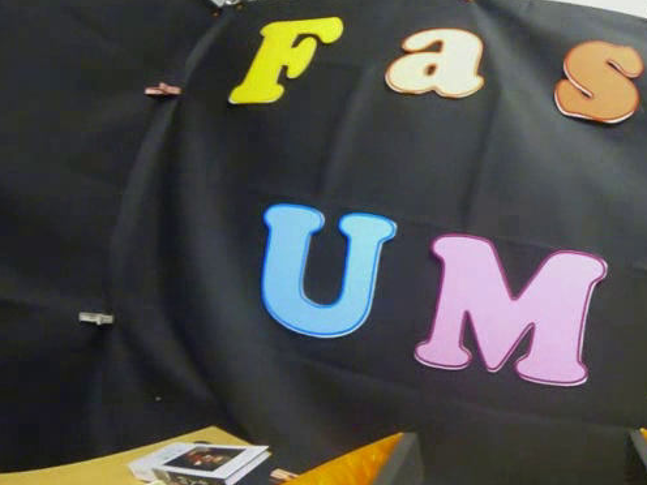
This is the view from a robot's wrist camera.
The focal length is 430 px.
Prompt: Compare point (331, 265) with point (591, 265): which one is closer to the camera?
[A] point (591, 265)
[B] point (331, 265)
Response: [A] point (591, 265)

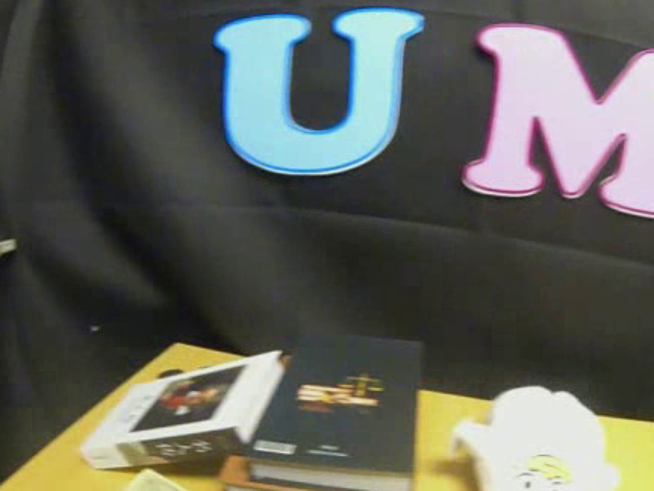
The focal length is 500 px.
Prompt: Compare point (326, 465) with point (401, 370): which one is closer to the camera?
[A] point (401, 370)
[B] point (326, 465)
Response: [B] point (326, 465)

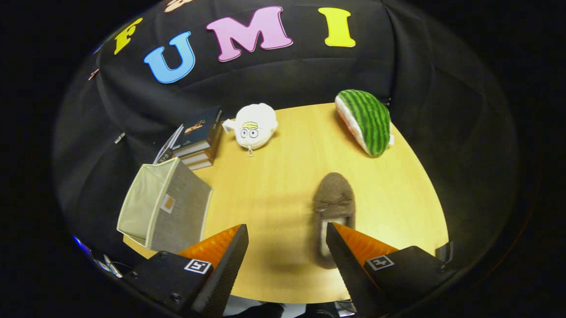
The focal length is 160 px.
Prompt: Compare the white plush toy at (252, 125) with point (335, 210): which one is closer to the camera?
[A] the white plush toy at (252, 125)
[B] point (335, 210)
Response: [B] point (335, 210)

